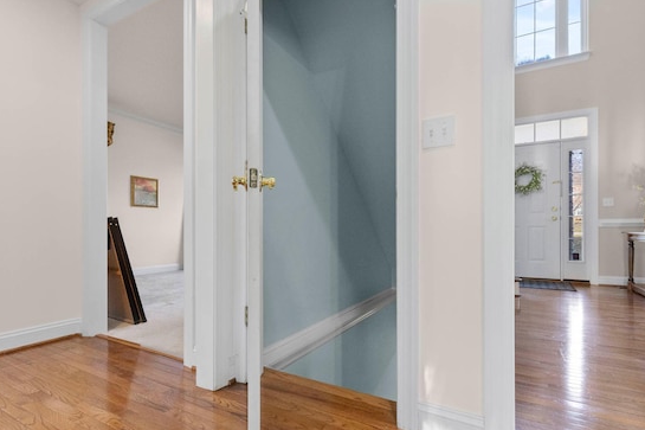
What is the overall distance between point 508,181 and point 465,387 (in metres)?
0.76

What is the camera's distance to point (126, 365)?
197 centimetres

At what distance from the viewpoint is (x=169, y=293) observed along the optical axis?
169 inches

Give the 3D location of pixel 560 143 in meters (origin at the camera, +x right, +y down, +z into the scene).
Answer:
(3.25, -0.96, 4.95)

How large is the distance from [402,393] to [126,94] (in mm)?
5282

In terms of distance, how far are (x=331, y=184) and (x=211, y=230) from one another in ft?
5.19

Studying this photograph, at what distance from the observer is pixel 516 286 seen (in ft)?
11.3

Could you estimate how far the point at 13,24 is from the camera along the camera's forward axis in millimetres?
2279

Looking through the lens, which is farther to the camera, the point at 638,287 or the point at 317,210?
the point at 638,287

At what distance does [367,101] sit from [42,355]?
9.82ft

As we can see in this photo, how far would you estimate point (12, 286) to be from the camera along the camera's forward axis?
2.21 m

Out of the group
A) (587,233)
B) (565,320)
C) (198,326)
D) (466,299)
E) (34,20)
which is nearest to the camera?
(466,299)

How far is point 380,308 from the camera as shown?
12.3 ft

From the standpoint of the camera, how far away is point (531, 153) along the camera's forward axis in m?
5.11

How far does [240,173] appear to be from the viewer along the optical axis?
1849mm

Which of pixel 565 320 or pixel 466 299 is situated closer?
pixel 466 299

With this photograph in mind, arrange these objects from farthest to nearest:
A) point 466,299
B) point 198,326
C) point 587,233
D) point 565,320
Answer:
1. point 587,233
2. point 565,320
3. point 198,326
4. point 466,299

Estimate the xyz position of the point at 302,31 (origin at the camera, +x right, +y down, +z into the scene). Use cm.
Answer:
(-16, -135, 261)

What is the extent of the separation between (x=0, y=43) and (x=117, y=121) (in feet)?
11.7

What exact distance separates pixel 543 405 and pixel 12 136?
3.46 m

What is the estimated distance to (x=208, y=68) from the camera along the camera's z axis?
1.80m

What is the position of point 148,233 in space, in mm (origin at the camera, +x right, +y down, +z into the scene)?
(-3135, 345, 6040)
